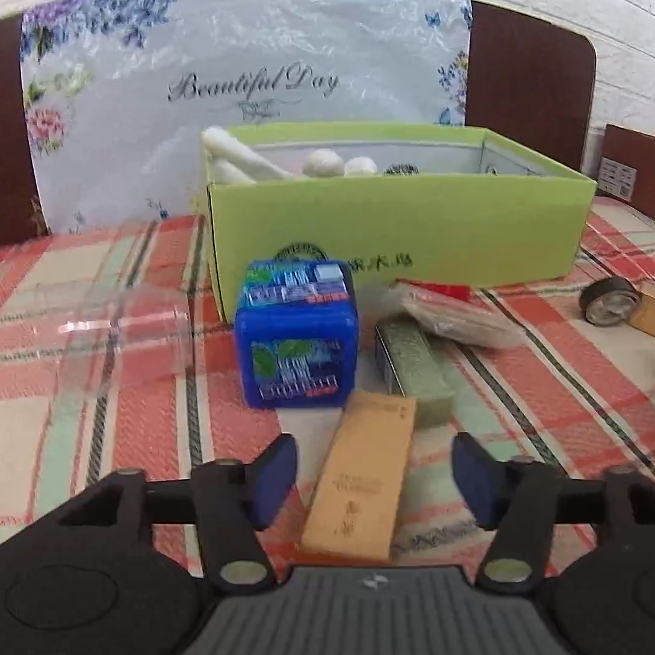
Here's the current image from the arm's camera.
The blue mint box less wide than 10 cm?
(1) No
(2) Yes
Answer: 2
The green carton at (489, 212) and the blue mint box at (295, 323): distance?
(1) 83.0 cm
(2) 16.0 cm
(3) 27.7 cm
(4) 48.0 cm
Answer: 2
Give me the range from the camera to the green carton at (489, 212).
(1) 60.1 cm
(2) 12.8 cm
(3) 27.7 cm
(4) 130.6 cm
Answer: 3
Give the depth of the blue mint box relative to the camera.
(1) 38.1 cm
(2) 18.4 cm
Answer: 2
